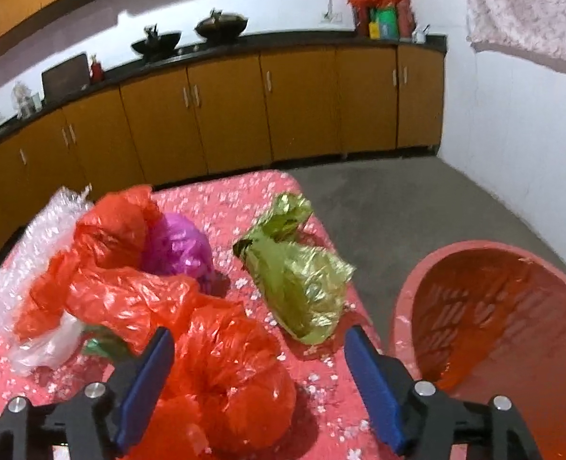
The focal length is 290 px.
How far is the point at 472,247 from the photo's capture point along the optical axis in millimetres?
279

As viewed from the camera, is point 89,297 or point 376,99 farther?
point 376,99

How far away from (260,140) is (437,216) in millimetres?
999

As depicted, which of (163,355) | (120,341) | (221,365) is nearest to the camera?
(163,355)

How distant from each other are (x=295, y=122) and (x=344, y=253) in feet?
2.79

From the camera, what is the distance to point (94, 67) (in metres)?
1.49

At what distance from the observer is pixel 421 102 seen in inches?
61.26

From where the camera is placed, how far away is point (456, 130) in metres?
1.53

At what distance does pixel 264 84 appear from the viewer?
1405 mm

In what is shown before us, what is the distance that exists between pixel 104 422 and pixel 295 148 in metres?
1.67

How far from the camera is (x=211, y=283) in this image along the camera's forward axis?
0.26 metres

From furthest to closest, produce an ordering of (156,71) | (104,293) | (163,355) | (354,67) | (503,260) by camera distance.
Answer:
(354,67)
(156,71)
(503,260)
(104,293)
(163,355)

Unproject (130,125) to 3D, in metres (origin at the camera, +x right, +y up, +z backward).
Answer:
(-0.815, 0.591, -1.375)

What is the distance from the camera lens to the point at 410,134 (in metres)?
1.68

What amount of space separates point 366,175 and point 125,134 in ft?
4.46

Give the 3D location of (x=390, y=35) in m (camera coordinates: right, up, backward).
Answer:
(0.704, 1.262, -1.482)

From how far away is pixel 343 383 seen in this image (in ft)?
0.58

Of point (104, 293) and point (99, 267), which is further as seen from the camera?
point (99, 267)

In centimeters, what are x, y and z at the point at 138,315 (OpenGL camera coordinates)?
(-7.5, -4.4, -13.4)

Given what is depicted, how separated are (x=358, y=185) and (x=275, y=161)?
517 mm

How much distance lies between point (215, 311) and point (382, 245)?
103.4cm

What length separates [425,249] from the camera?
1.04 metres

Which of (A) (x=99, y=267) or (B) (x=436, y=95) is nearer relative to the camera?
(A) (x=99, y=267)
